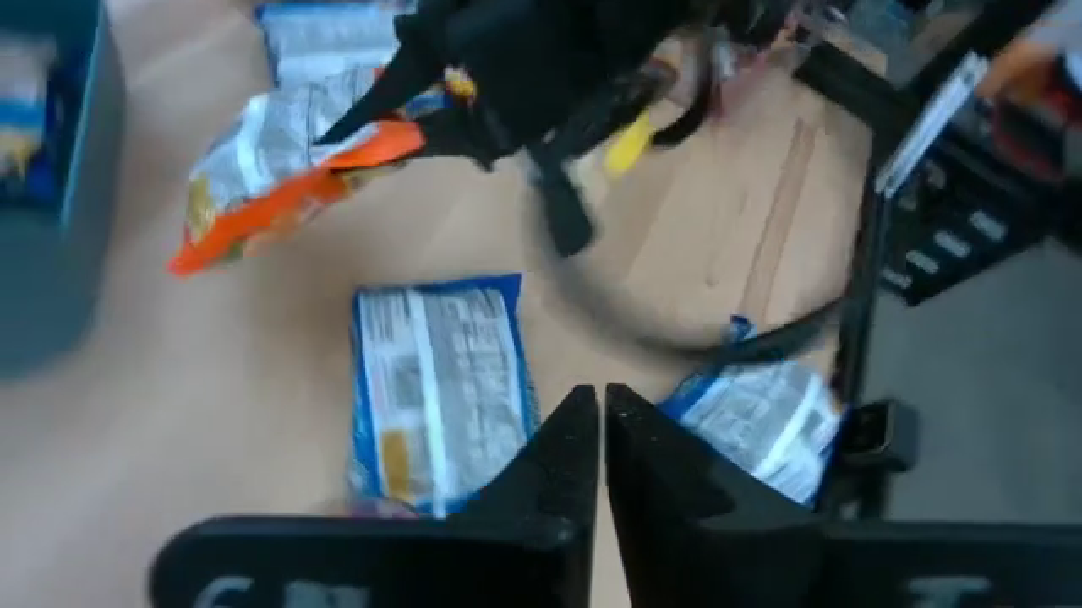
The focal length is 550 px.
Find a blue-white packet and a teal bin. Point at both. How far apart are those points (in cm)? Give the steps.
Blue-white packet: at (445, 406), depth: about 31.7 cm
Teal bin: at (70, 227), depth: about 25.5 cm
Difference in the image plane: about 19.1 cm
Depth difference = 31.7 - 25.5 = 6.2 cm
Distance = sqrt(difference in the image plane^2 + depth difference^2) = sqrt(19.1^2 + 6.2^2) = 20.1 cm
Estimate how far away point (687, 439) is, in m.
0.080
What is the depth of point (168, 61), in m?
0.393
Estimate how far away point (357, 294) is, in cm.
33.6
